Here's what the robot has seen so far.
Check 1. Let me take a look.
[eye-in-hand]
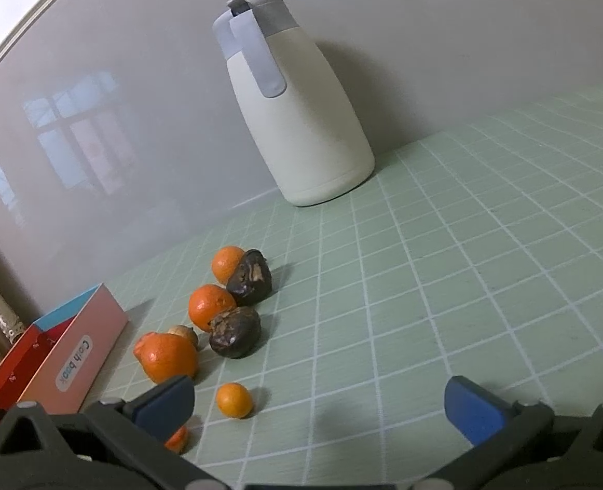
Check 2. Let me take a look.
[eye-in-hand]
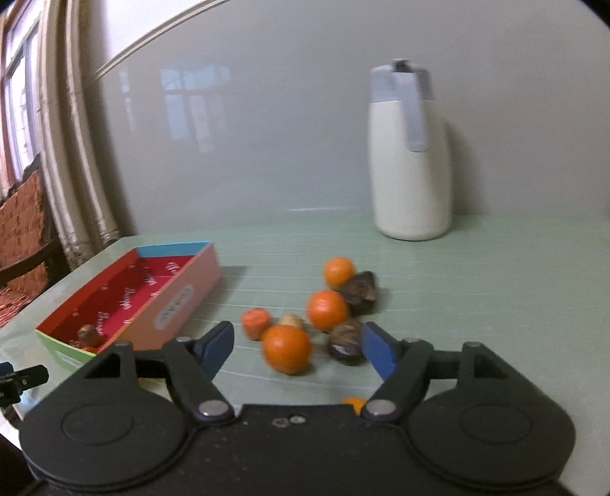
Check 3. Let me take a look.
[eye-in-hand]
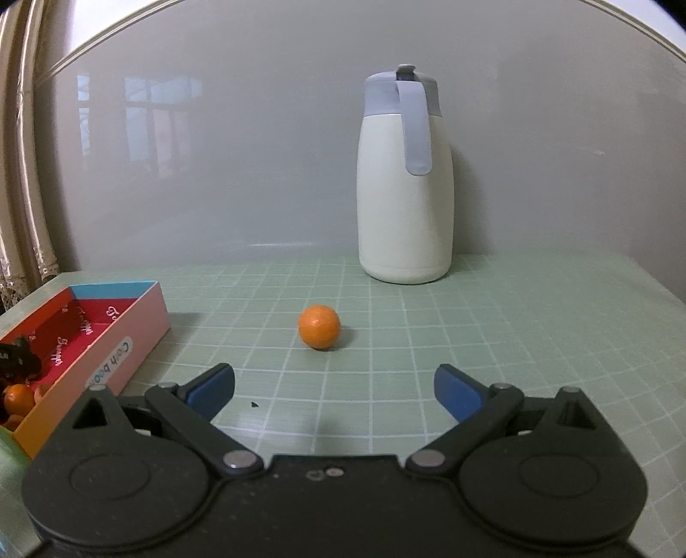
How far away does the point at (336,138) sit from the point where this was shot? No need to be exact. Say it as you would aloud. Forty-five centimetres
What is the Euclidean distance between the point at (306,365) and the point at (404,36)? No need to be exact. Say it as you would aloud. Forty-nine centimetres
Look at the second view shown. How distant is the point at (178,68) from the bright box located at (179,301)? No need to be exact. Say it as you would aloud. Fifty-six centimetres
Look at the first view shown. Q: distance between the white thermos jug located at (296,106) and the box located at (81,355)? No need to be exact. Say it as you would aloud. Thirty-six centimetres
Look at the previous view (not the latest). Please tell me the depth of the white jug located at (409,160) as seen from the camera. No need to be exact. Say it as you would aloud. Thirty-five centimetres
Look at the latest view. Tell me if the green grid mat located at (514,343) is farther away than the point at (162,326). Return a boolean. False
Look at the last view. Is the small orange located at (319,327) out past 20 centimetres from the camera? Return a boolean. True
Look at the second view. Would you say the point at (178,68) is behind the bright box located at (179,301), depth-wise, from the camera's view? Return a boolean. True
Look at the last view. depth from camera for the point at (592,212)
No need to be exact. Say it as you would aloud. Forty-three centimetres
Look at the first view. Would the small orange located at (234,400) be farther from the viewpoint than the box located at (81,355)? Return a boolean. False
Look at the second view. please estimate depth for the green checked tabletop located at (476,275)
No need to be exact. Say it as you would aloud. Thirty centimetres
